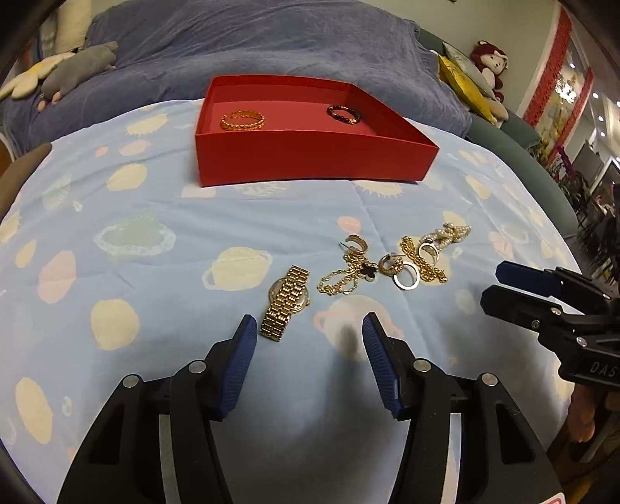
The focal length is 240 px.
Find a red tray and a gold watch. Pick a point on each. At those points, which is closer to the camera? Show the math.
Red tray: pixel (310, 151), depth ~ 18.5 cm
Gold watch: pixel (287, 303), depth ~ 13.2 cm
Compare the depths: 13.2 < 18.5
Answer: gold watch
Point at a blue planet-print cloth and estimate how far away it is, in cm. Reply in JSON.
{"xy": [136, 240], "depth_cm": 13.6}
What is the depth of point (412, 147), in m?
0.205
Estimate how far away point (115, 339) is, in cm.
9.6
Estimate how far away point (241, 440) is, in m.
0.087
